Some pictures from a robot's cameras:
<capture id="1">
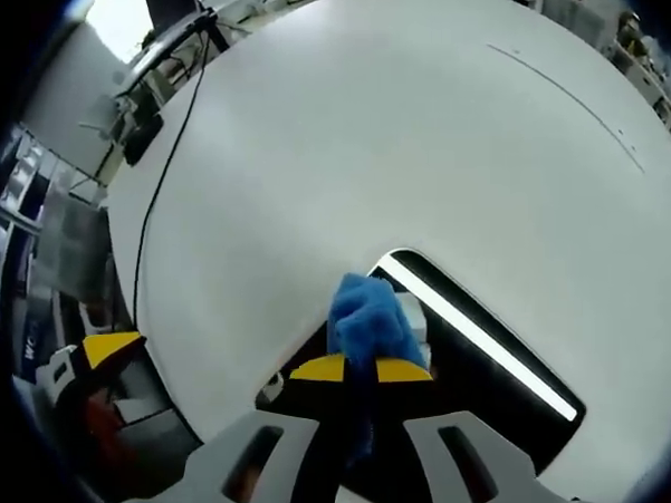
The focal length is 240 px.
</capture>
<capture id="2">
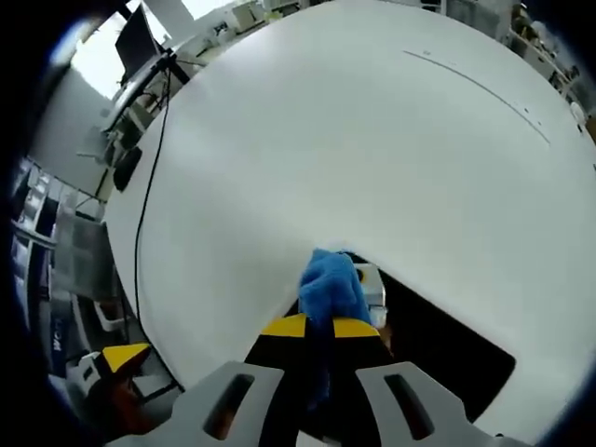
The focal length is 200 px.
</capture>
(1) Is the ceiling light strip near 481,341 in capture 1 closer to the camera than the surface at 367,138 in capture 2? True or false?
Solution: True
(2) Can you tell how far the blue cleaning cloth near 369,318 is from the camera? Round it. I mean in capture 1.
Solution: 4 in
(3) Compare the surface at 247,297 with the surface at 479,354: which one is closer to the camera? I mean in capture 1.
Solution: The surface at 479,354
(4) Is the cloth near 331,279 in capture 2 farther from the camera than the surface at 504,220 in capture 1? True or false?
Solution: False
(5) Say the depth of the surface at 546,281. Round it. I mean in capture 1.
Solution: 5 in
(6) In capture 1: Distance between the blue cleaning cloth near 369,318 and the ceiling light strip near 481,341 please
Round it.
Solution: 3 in
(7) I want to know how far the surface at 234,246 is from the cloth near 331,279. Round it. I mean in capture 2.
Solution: 4 in
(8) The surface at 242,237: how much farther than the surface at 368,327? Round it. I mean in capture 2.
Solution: 3 in
